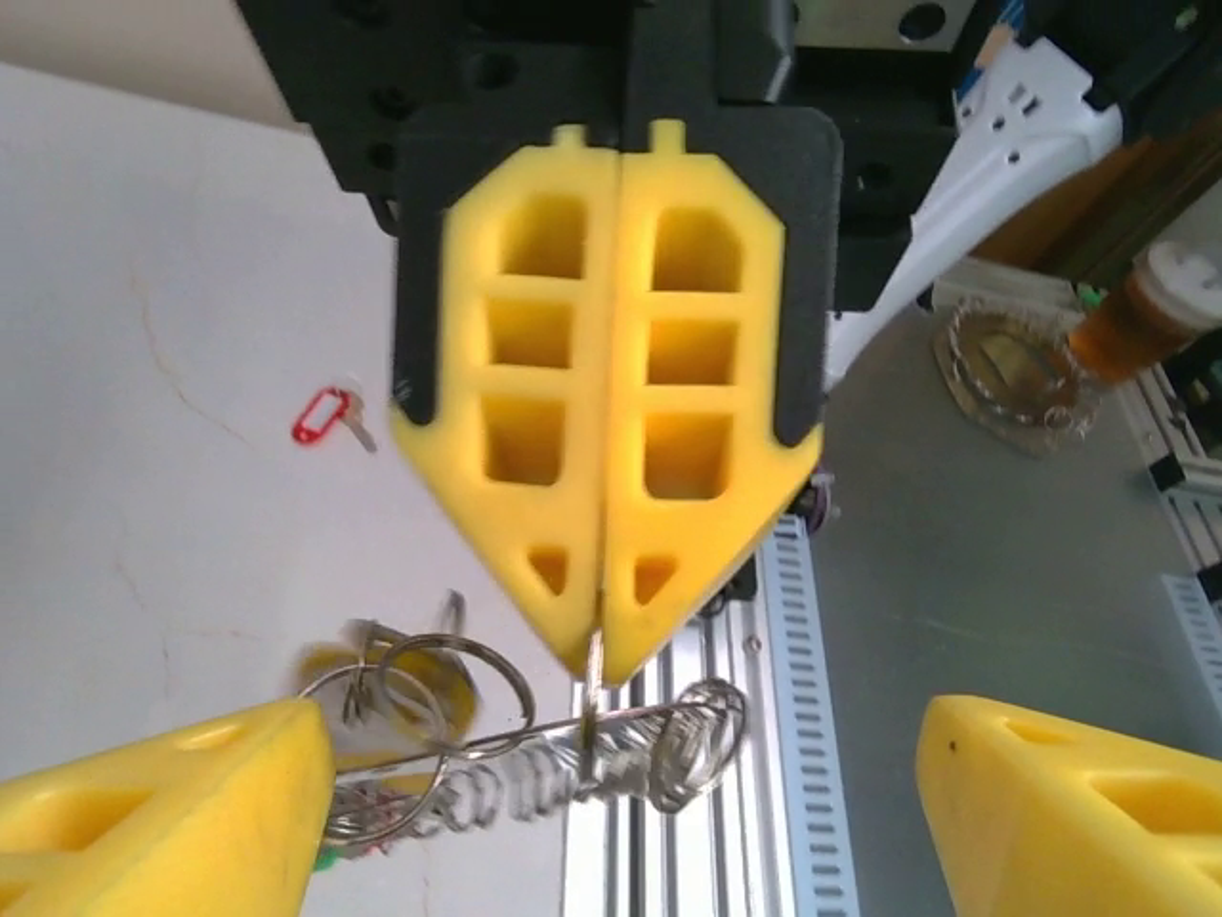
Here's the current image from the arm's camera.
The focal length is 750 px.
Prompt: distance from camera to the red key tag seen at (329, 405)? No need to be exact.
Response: Around 51 centimetres

